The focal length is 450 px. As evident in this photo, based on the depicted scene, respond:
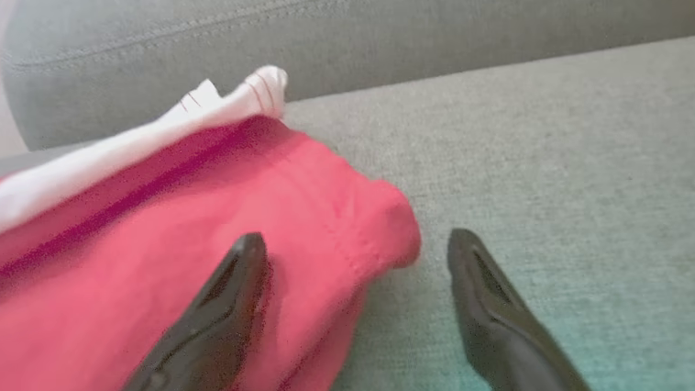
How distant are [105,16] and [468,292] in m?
0.327

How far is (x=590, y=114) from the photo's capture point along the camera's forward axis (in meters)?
0.155

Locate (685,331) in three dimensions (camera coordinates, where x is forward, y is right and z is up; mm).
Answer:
(99, 77, -31)

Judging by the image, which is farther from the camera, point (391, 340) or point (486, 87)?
point (486, 87)

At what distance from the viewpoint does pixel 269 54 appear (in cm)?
30.8

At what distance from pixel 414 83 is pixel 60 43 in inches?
10.30

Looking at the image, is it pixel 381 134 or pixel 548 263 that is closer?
pixel 548 263

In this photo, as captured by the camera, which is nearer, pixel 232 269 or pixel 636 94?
pixel 232 269

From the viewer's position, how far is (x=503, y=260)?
11.8 centimetres

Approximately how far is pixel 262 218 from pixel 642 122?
0.127m

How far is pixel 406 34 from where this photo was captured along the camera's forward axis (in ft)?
0.991

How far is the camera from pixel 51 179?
5.39 inches

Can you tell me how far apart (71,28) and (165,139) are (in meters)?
0.237

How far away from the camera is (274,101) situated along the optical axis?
159 millimetres

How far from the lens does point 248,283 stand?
3.70 inches

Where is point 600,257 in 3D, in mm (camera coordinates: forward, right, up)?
(115, 65, -16)

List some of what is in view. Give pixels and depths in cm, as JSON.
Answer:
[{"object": "shorts", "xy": [38, 301], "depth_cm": 12.5}]

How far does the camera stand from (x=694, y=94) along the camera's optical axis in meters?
0.154
